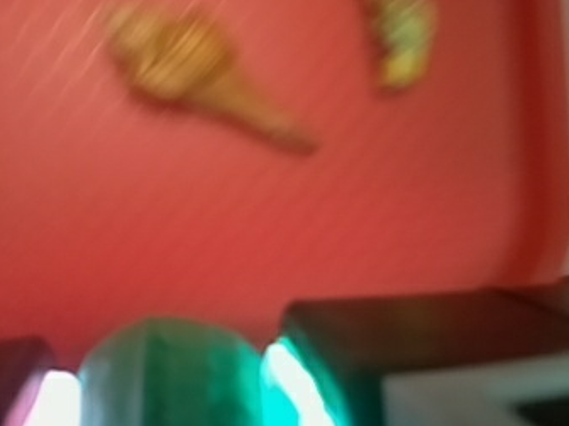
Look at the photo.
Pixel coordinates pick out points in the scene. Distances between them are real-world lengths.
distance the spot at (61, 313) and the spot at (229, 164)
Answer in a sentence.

The segment joining the spot at (61, 313) and the spot at (229, 164) has a length of 78 mm.

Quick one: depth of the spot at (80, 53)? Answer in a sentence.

Along the camera's viewing axis, the spot at (80, 53) is 176 mm out.

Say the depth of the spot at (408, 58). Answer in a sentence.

Along the camera's viewing axis, the spot at (408, 58) is 195 mm out.

